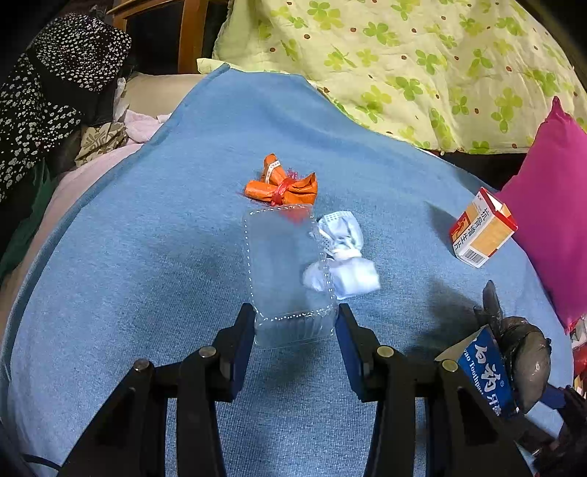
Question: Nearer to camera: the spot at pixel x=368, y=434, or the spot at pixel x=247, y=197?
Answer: The spot at pixel x=368, y=434.

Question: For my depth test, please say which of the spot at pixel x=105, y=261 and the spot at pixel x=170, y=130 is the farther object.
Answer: The spot at pixel x=170, y=130.

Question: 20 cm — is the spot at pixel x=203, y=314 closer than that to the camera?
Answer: Yes.

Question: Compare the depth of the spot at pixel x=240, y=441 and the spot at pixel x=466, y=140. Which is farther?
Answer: The spot at pixel x=466, y=140.

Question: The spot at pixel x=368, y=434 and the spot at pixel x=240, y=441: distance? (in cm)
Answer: 8.0 cm.

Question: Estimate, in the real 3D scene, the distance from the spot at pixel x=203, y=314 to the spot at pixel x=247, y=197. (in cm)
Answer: 12.8 cm.

